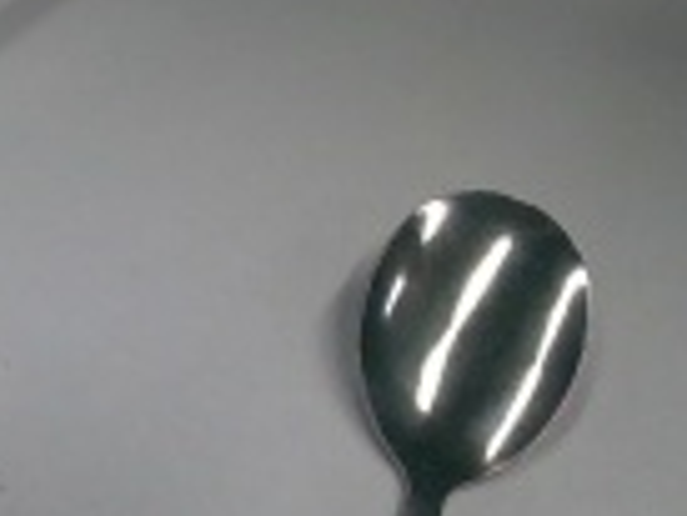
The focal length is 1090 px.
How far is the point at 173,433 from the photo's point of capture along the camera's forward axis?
0.168 metres

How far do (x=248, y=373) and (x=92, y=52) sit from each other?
0.094 meters

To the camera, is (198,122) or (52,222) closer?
(52,222)

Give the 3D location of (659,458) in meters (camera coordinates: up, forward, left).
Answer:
(-0.033, 0.186, -0.051)

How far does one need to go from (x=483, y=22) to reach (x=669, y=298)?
0.092m

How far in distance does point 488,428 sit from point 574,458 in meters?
0.017

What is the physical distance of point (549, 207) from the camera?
0.230 m

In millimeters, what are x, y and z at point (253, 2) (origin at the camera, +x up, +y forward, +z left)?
(60, 264, 22)

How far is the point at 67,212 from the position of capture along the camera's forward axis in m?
0.199

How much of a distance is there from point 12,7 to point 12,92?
0.032 metres

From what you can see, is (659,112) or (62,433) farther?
(659,112)

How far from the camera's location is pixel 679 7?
11.82 inches

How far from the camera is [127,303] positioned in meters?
0.186

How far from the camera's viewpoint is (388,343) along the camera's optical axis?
0.182m

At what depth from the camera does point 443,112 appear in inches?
9.72

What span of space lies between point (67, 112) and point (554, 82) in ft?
0.366

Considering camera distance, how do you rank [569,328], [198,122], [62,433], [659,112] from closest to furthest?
1. [62,433]
2. [569,328]
3. [198,122]
4. [659,112]

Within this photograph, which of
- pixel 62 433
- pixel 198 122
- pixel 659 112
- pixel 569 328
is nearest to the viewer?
pixel 62 433

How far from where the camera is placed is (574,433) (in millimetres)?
186

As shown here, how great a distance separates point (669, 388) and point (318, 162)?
0.078 m

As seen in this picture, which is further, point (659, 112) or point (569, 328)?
point (659, 112)

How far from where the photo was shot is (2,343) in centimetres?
17.4

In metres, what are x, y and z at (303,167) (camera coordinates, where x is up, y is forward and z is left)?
(0.018, 0.223, 0.009)
